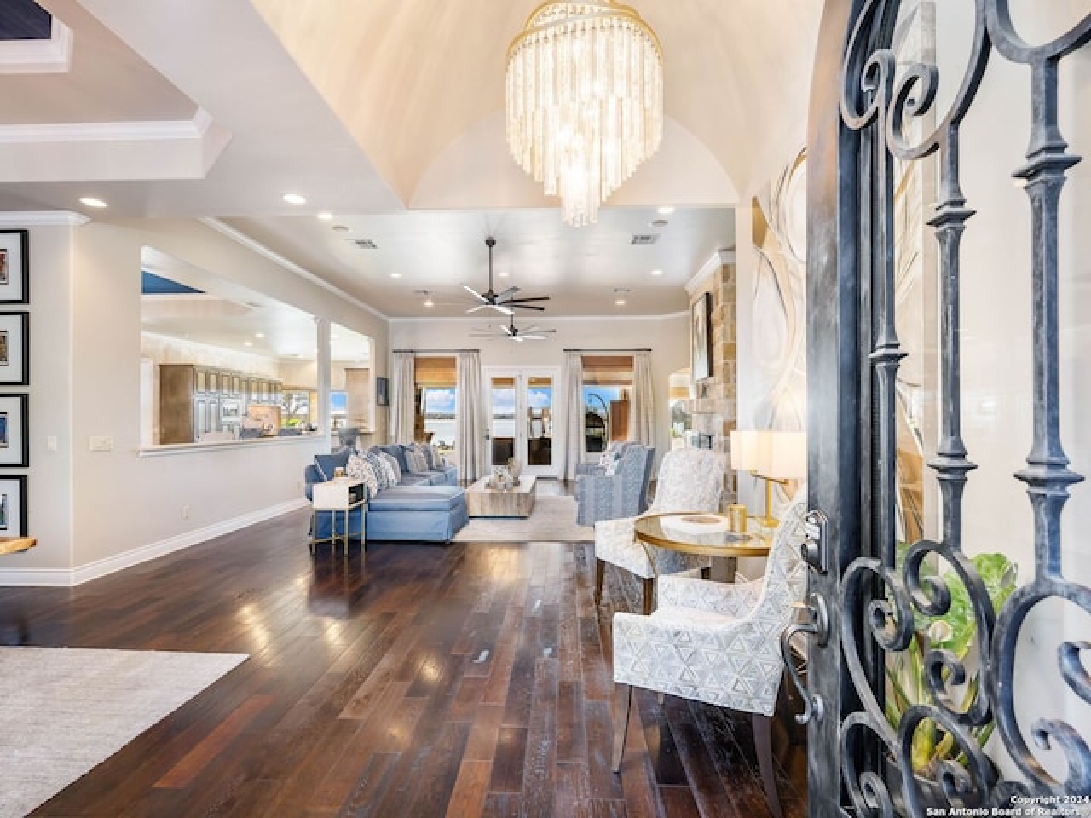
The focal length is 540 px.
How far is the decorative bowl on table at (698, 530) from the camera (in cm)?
287.7
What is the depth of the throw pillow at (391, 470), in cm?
625.0
